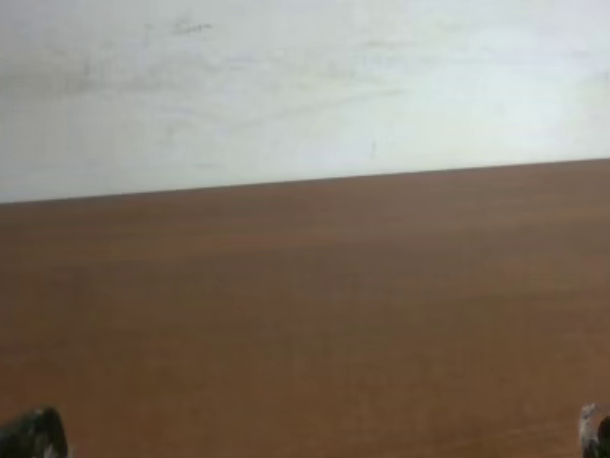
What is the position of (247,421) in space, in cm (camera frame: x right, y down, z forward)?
(-3.3, 11.3, 32.0)

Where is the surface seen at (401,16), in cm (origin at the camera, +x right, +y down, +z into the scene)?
(9.9, -21.6, 55.9)

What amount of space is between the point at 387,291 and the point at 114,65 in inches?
14.14

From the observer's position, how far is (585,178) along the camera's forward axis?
598 millimetres

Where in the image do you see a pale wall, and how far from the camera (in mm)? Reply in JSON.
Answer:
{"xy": [338, 44], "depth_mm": 568}

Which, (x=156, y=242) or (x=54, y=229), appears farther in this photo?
(x=54, y=229)

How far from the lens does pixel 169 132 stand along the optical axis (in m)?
0.600

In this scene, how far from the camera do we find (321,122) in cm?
60.5

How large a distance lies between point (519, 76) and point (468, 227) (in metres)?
0.201

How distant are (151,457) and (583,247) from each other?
387 mm

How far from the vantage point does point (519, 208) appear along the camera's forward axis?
54.3 centimetres

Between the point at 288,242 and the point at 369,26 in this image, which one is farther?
the point at 369,26

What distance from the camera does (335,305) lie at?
415 mm

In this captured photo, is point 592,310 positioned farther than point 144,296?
No

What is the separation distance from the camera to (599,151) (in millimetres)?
641

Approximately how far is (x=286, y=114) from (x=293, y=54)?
62 mm

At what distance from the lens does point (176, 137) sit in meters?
0.602

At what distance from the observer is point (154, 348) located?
0.384 m
